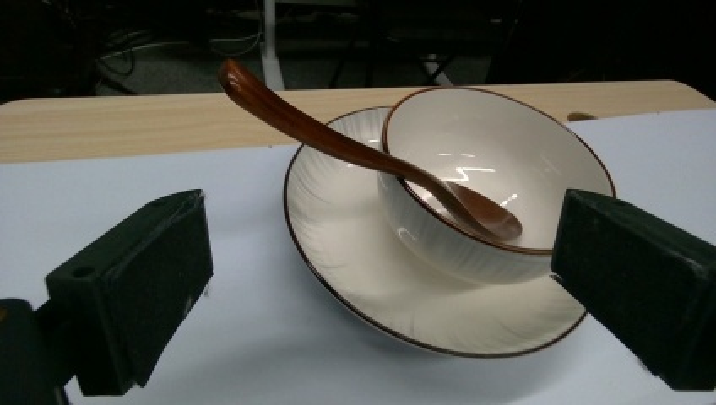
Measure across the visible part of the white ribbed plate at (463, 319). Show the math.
Real span ≈ 14.1 cm
Opposite edges: (285, 194), (539, 348)
Span in pixels = sqrt((539 - 285)^2 + (348 - 194)^2) = 297 px
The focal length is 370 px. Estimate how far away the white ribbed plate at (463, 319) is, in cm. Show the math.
Distance = focal length * real span / span in pixels = 370 * 14.1 / 297 = 17.6 cm
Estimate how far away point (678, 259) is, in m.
0.064
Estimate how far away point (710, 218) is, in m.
0.284
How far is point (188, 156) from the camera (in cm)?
24.8
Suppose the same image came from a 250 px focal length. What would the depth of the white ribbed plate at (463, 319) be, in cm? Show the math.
Distance = focal length * real span / span in pixels = 250 * 14.1 / 297 = 11.9 cm
